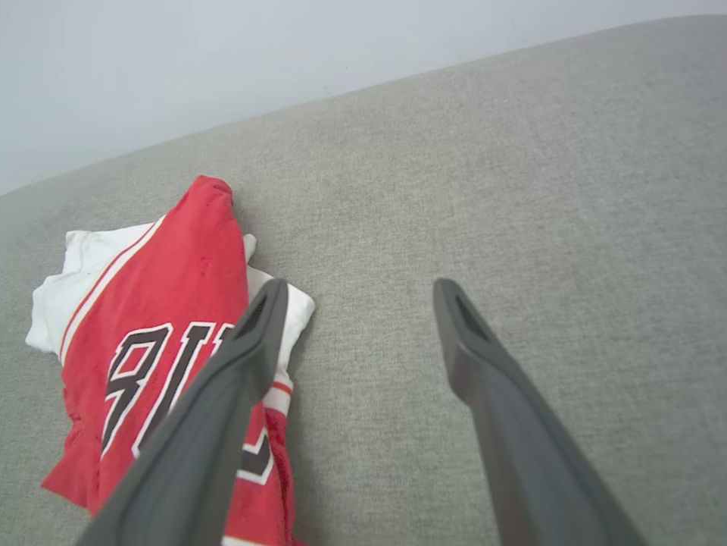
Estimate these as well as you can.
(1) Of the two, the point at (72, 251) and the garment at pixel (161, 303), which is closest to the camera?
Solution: garment at pixel (161, 303)
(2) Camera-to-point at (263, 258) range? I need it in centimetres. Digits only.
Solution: 24.7
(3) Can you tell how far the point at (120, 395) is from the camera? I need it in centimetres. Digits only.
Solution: 15.9
